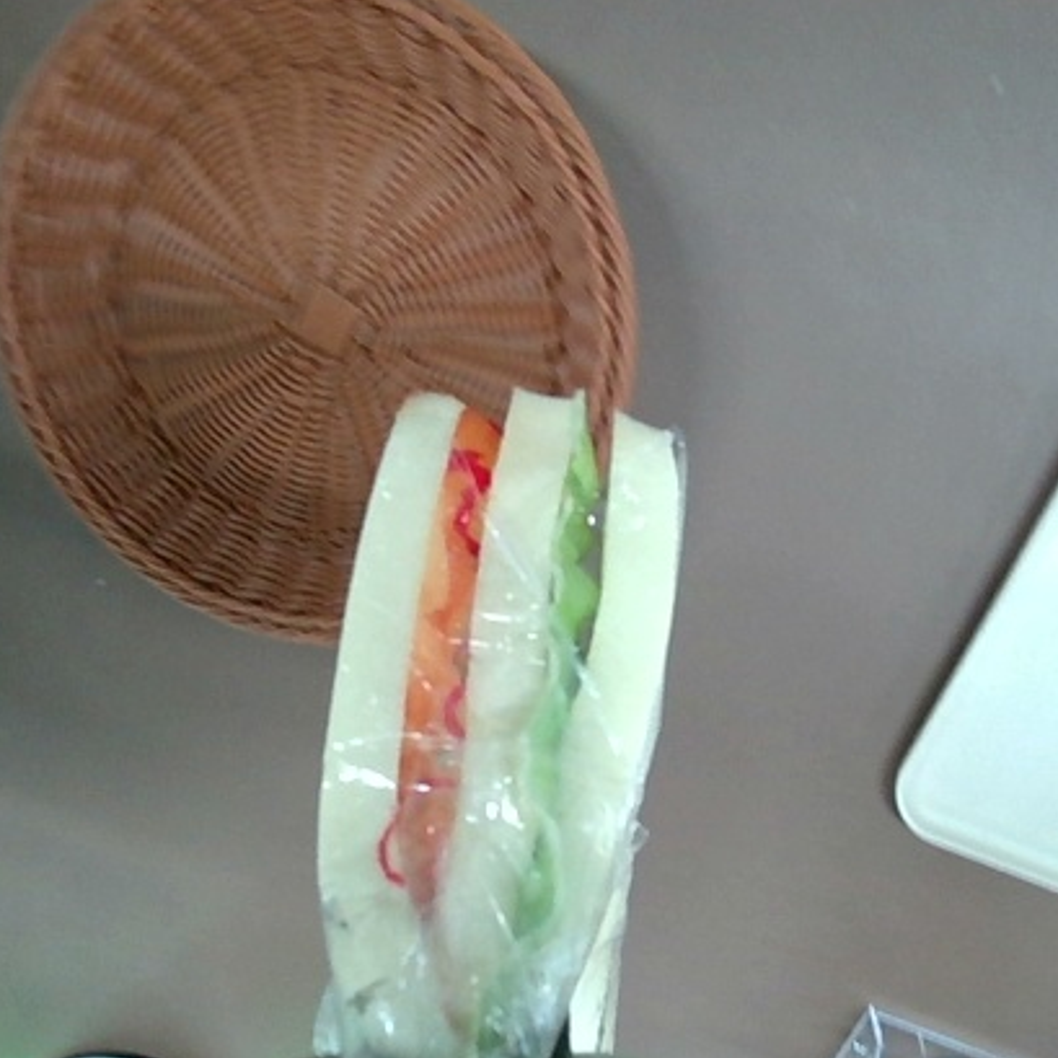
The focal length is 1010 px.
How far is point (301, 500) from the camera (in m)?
0.51
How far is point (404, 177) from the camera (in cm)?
45.3
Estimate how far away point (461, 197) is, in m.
0.45
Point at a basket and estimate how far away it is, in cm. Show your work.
Location: (283, 213)
Edges: (39, 450), (547, 79)
Size in pixels = √((547 − 39)² + (450 − 79)²) = 629 px
Actual size ≈ 28.5 cm
Distance = focal length × actual size ÷ size in pixels = 1010 × 28.5 ÷ 629 = 45.8 cm
